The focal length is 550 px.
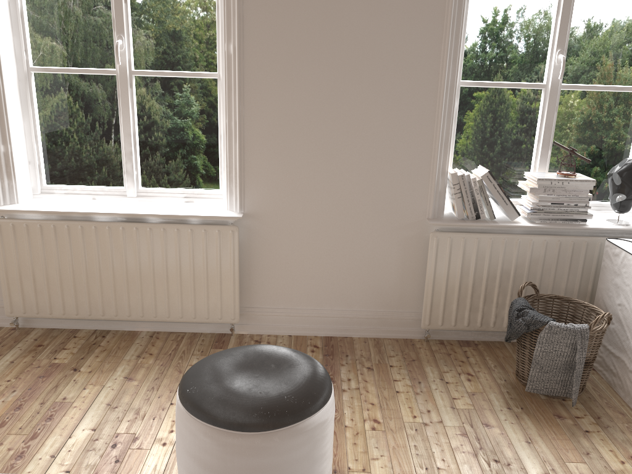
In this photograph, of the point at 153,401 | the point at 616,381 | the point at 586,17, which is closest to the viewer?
the point at 153,401

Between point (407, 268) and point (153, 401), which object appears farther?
point (407, 268)

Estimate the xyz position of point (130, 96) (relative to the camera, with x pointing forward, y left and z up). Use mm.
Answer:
(2786, 944, 715)

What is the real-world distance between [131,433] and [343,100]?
67.4 inches

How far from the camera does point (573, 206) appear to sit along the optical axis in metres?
2.73

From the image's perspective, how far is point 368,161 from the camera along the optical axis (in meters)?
2.69

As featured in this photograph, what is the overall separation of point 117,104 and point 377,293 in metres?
1.67

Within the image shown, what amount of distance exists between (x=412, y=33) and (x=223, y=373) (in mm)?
1741

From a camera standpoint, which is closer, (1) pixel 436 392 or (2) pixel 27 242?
(1) pixel 436 392

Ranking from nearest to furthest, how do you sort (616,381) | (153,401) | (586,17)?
(153,401) < (616,381) < (586,17)

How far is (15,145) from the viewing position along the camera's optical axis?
8.97 ft

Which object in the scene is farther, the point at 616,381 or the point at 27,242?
the point at 27,242

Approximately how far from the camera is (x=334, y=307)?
2.92 m

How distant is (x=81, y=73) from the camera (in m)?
2.76

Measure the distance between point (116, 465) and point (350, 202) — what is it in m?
1.55

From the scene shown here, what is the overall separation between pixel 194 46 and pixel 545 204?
192 cm

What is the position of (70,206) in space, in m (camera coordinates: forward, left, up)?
(2.77, 1.24, 0.15)

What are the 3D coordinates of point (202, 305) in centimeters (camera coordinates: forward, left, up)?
(283, 59, -36)

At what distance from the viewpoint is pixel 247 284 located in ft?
9.45

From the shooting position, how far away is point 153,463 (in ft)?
6.43

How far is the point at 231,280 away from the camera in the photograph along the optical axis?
279 centimetres

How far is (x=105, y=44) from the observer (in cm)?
273

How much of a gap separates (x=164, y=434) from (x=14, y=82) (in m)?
1.88
